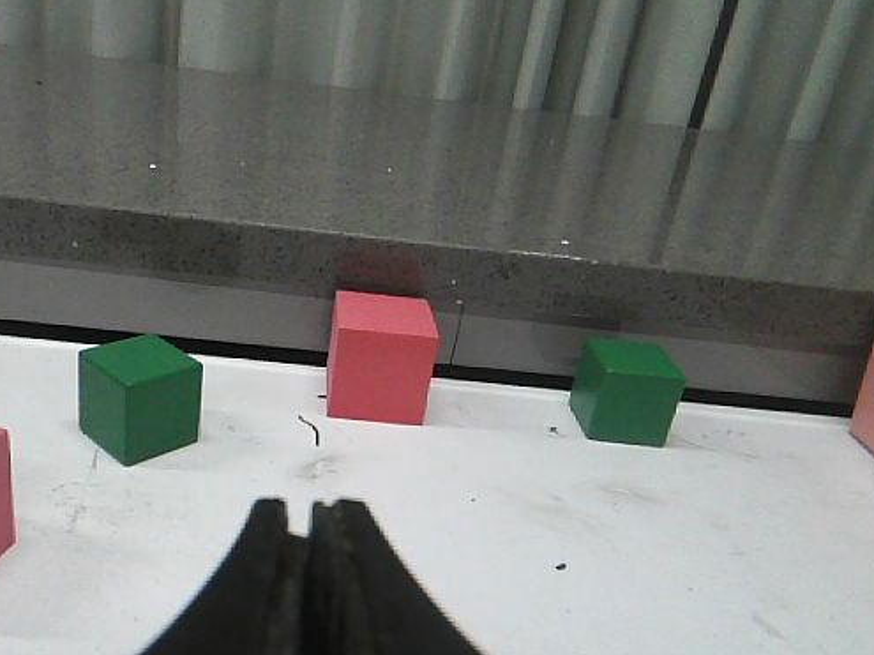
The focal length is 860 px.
**Question:** How wide should I open the fingers to get around the green cube seen at (627,392)?
a: 65 mm
b: 96 mm
**Answer:** a

**Question:** Q: distance between the green cube seen at (627,392) and the pink cube seen at (384,355)?
a: 85 mm
b: 48 mm
c: 150 mm
**Answer:** c

